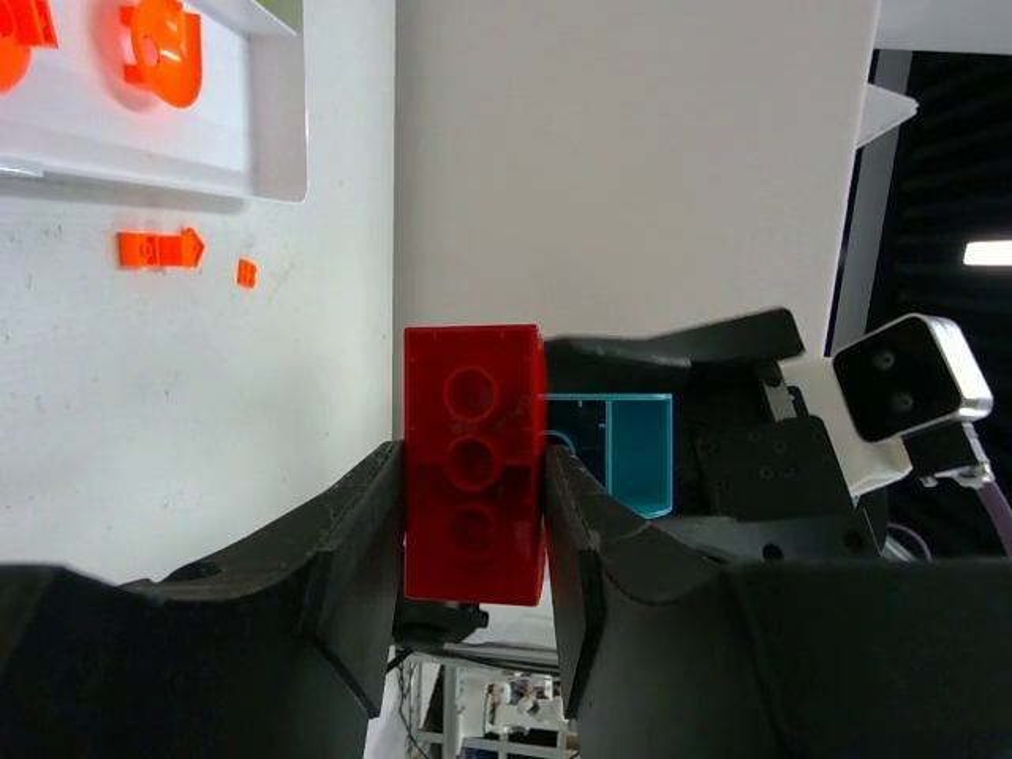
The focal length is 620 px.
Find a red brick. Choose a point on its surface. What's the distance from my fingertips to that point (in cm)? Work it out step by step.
Where the fingertips would meet: at (485, 455), depth ~ 14.9 cm
Red brick: at (473, 459), depth ~ 14.2 cm
Ahead = object depth - fingertip depth = 14.2 - 14.9 = -0.7 cm
Right of the fingertips ~ -0.2 cm
Down from the fingertips ~ 0.0 cm
Straight-line distance = sqrt(ahead**2 + right**2 + down**2) = sqrt((-0.7)**2 + (-0.2)**2 + 0.0**2) = 0.7 cm
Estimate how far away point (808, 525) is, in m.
0.22
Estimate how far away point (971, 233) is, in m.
3.26
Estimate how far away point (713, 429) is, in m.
0.24
